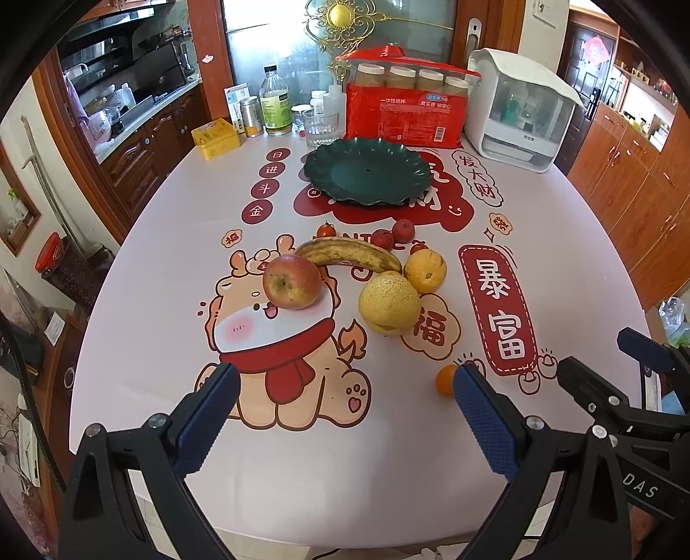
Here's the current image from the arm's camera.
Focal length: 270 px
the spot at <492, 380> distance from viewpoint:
0.271m
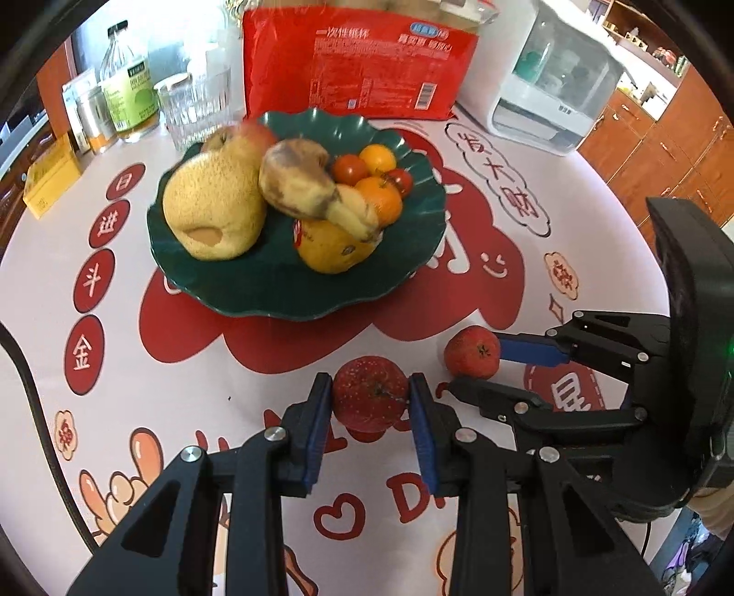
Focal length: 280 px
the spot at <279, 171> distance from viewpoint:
0.115m
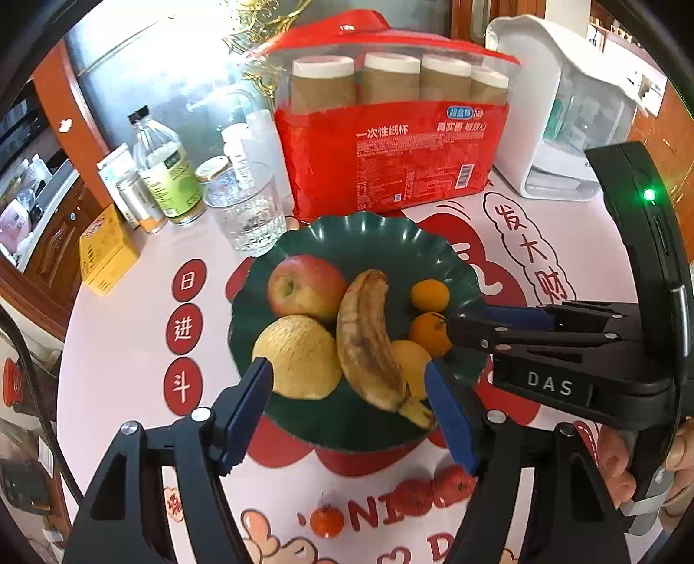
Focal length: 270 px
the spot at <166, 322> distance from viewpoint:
0.264m
